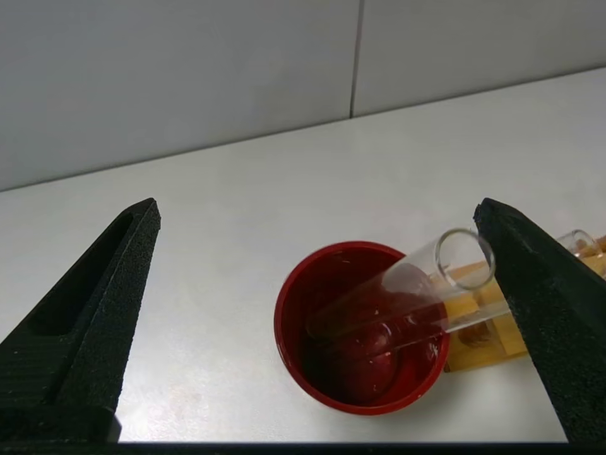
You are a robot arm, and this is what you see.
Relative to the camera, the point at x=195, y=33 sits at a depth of 25.4 cm.
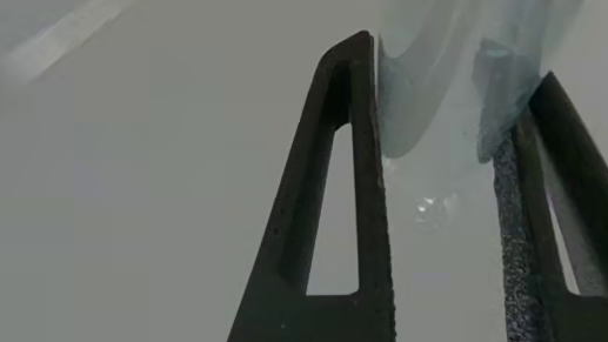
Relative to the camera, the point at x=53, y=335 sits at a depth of 46.6 cm.
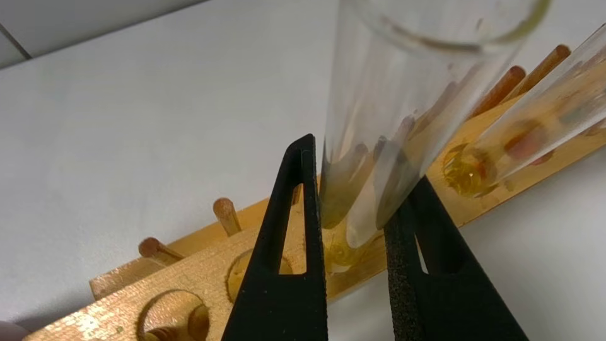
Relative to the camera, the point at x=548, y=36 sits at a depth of 28.9 cm.
